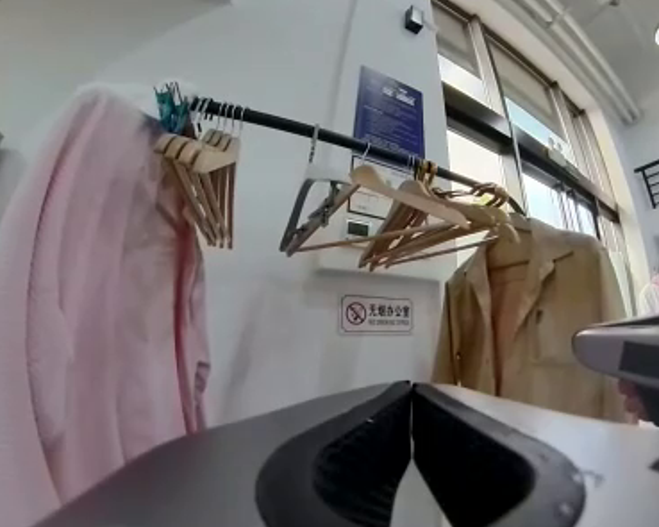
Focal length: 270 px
[request] The spot at pixel (483, 440) — depth?
[reply] About 6.2 centimeters.
[request] Taking 90 centimeters as the threshold, is the spot at pixel (534, 165) beyond it from the camera? Reply YES or NO.
[reply] YES.
[request] How far back from the lens is the spot at pixel (518, 277)?
[reply] About 56.6 centimeters.
[request] What's the additional depth of the spot at pixel (315, 311) compared with the spot at pixel (183, 234)?
[reply] About 27.2 centimeters.
